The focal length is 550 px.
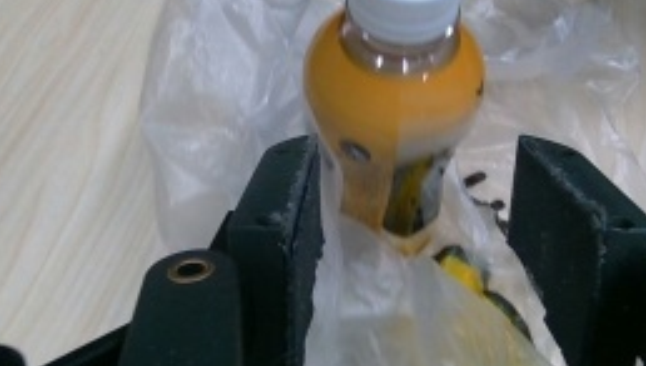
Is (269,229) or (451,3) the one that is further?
(451,3)

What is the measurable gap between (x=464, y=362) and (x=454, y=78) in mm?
138

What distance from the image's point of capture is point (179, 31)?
22.2cm

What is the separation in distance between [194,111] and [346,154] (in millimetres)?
78

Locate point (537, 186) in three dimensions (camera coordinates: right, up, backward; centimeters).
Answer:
(3.6, -0.1, -8.9)

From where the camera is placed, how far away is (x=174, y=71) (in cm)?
22.4

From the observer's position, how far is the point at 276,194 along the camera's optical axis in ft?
0.268

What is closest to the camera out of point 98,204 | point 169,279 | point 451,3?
point 169,279

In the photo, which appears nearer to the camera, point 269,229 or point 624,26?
point 269,229

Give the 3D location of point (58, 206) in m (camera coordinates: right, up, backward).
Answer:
(-0.135, -0.012, -0.293)

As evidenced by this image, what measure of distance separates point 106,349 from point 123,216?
0.233 m

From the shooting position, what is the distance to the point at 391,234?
0.226 meters

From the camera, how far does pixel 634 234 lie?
0.223 feet

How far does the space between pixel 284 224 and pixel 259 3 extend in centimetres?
17.2

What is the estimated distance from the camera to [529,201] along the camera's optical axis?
93 millimetres

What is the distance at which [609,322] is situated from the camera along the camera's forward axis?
7.3 cm

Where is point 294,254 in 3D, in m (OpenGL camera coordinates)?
(-0.004, -0.010, -0.076)

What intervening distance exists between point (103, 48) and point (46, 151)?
0.075 m

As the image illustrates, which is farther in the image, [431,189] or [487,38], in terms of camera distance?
[487,38]

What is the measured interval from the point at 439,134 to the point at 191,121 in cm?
10.7

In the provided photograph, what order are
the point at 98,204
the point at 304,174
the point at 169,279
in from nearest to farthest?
the point at 169,279, the point at 304,174, the point at 98,204

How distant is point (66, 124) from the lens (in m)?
0.317

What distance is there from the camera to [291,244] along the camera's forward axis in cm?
7.6
